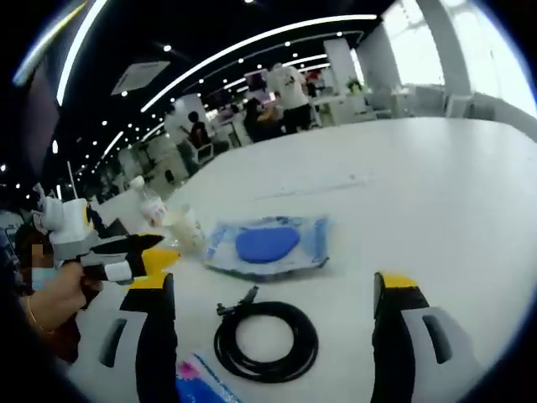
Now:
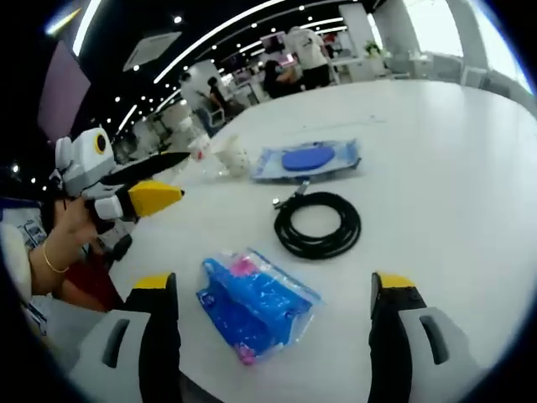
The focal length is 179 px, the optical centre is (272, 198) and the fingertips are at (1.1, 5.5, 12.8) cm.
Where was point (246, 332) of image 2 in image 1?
out of view
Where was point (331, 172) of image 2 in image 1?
[290, 272]
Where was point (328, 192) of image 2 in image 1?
[283, 302]
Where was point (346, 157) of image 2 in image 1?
[313, 248]
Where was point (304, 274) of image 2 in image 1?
[246, 394]
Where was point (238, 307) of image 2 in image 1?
out of view
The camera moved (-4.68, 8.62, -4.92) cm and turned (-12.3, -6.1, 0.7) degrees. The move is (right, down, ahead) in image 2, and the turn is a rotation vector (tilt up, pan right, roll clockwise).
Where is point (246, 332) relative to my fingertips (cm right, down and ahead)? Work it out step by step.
Match in image 1: out of view, so can't triangulate
Estimated depth ~ 14.0 cm
Right of the camera ~ -2.6 cm
Down from the camera ~ 13.4 cm
Offset = (right, down, depth) - fingertips = (-2.6, 13.4, 14.0) - (1.1, 5.5, 12.8) = (-3.7, 7.9, 1.2) cm
Between the fingers? no
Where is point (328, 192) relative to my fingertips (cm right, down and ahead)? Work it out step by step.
Match in image 1: (283, 302)
Lens distortion: too large to triangulate
Estimated depth ~ 24.1 cm
Right of the camera ~ 7.9 cm
Down from the camera ~ -0.7 cm
Offset = (right, down, depth) - fingertips = (7.9, -0.7, 24.1) - (1.1, 5.5, 12.8) = (6.8, -6.2, 11.3) cm
Between the fingers? no
